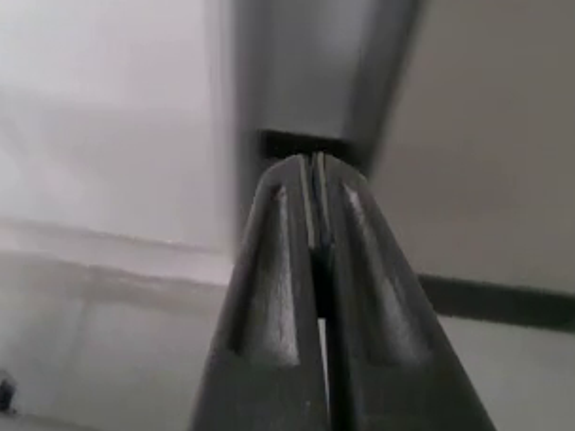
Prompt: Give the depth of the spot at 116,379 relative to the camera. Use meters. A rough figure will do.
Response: Approximately 1.03 meters.

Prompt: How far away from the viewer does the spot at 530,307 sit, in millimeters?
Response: About 1146 millimeters from the camera.

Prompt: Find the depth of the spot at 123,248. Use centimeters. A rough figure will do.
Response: Estimated at 107 centimeters.

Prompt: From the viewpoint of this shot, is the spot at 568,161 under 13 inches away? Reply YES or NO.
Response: NO.

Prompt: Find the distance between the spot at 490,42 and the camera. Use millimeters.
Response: Approximately 585 millimeters.

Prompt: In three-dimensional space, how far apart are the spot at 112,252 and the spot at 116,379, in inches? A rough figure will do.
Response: 8 inches or so.

